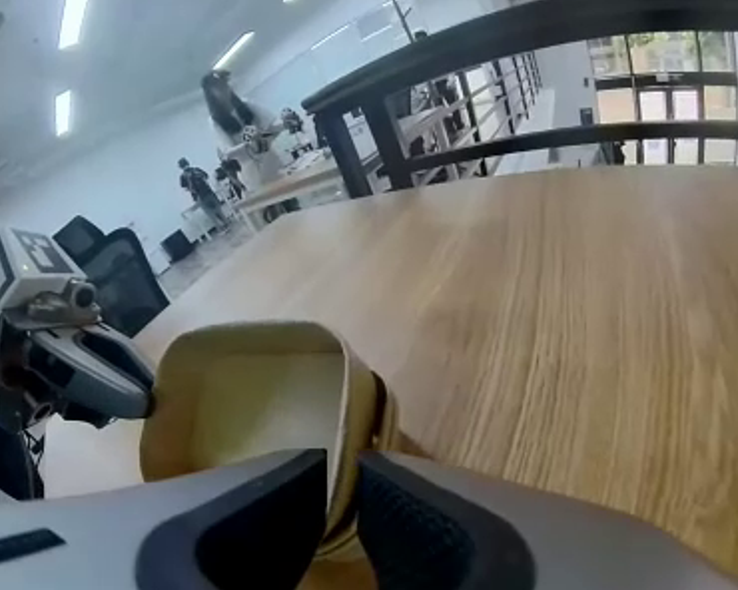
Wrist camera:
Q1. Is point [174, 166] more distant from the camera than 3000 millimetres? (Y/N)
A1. Y

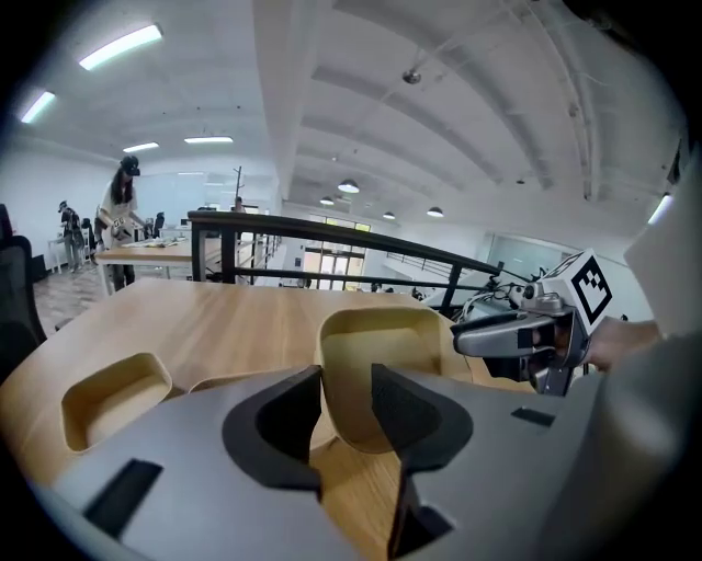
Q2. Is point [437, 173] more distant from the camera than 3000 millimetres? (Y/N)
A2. Y

